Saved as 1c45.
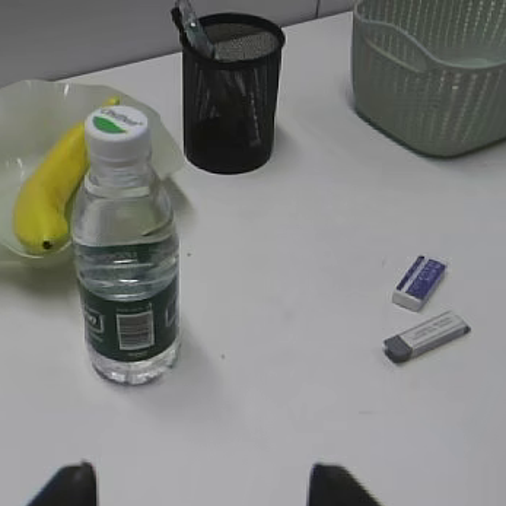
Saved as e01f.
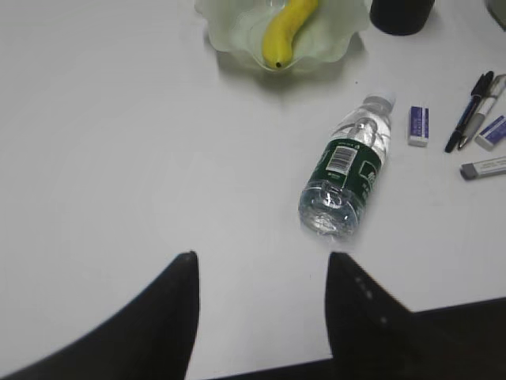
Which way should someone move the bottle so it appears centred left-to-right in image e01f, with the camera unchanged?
left
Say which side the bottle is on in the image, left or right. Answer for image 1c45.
left
